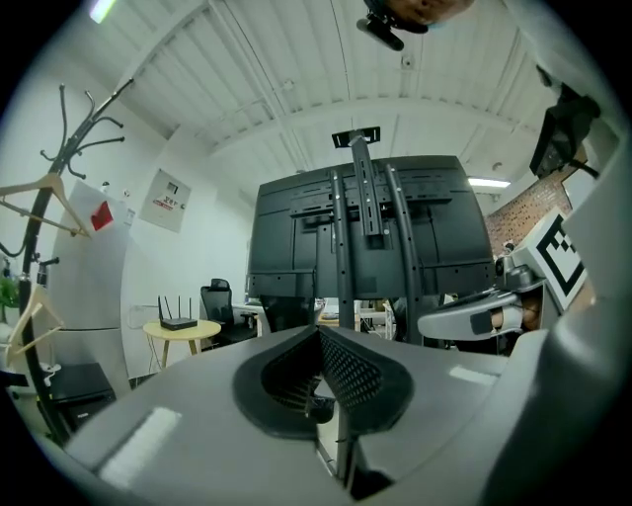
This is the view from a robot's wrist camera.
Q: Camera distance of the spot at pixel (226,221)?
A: 2.13 m
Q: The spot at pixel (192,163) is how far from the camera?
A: 1.35 m
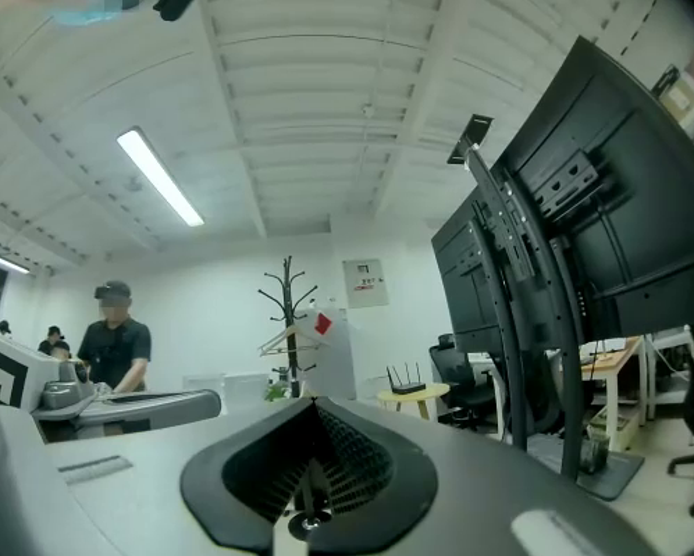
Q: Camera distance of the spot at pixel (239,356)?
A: 2.05 m
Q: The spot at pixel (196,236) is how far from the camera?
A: 2.55 m
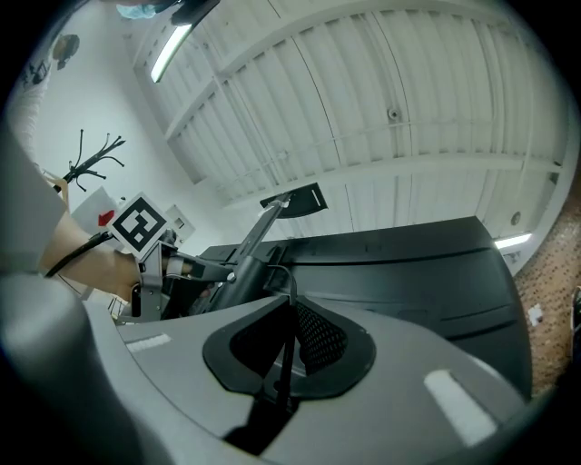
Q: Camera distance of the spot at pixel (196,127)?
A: 1.39 m
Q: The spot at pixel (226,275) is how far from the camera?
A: 0.20 m
